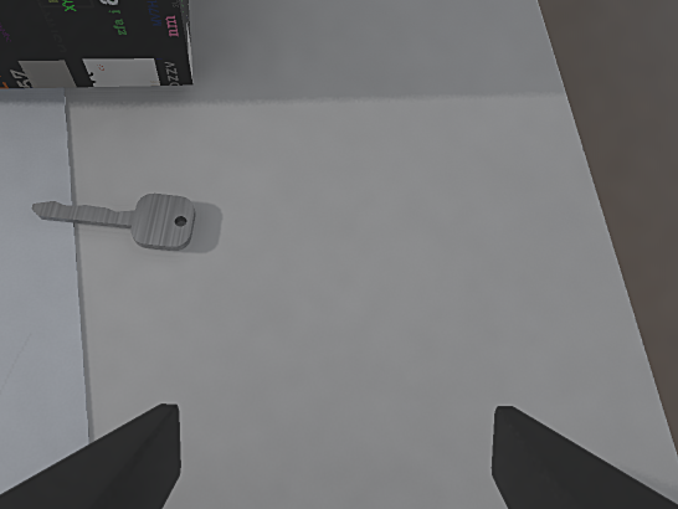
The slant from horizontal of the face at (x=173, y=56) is 90°.
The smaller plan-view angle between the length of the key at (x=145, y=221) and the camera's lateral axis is 3°.
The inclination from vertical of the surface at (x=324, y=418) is 90°.
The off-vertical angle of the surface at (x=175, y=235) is 90°.
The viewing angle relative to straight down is 24°.
